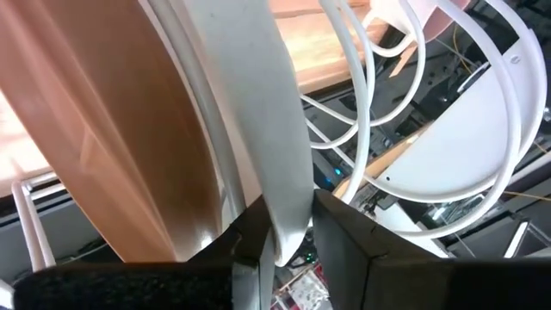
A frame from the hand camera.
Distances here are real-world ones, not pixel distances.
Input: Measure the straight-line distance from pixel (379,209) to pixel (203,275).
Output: approx 446 centimeters
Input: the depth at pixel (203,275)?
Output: About 3 centimeters.
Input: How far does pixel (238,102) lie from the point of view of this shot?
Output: Somewhere near 7 centimeters.
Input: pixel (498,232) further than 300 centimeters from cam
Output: yep
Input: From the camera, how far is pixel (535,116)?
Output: I'd estimate 18 centimeters.
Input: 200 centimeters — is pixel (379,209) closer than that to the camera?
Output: nope
